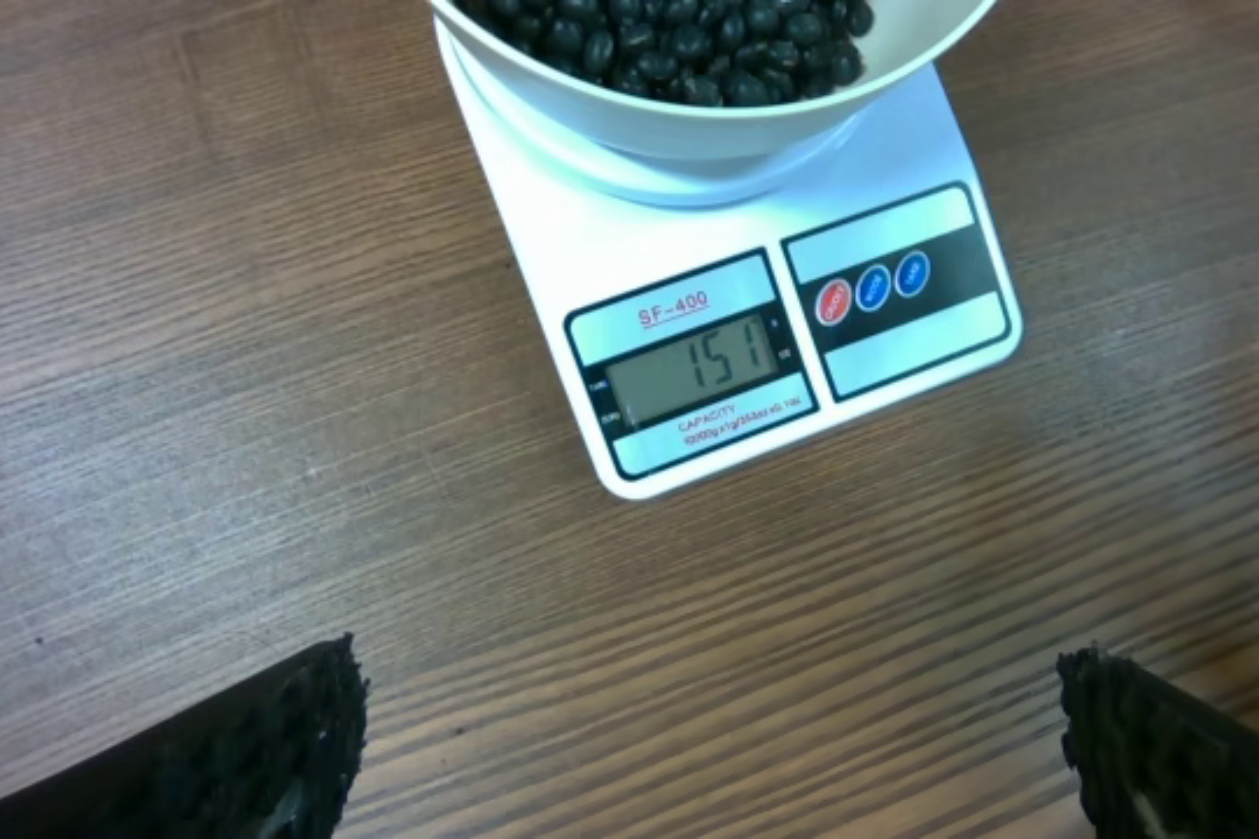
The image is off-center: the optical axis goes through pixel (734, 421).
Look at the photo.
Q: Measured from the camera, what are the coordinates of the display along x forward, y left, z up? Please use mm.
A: (240, 5, 19)
